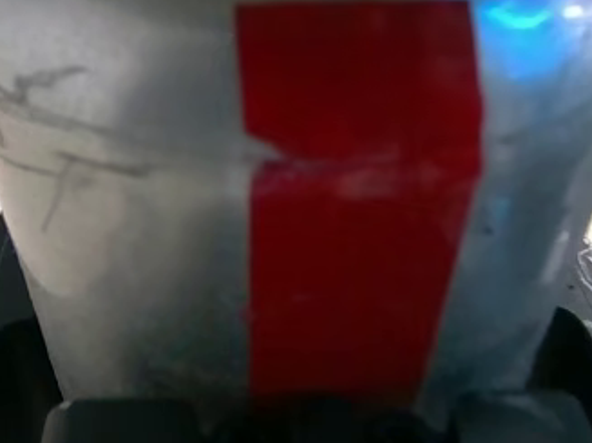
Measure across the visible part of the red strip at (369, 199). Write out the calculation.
Physical size ≈ 1.7 cm
Edges: (253, 203), (472, 197)
Size in the image = √((472 − 253)² + (203 − 197)²) = 219 px
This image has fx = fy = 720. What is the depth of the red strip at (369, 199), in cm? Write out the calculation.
Distance = focal length × physical size ÷ size in the image = 720 × 1.7 ÷ 219 = 5.6 cm
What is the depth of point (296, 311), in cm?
6.1
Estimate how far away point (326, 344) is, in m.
0.063
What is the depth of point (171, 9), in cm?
5.3
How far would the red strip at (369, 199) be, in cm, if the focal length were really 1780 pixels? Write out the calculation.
Distance = focal length × physical size ÷ size in the image = 1780 × 1.7 ÷ 219 = 13.8 cm
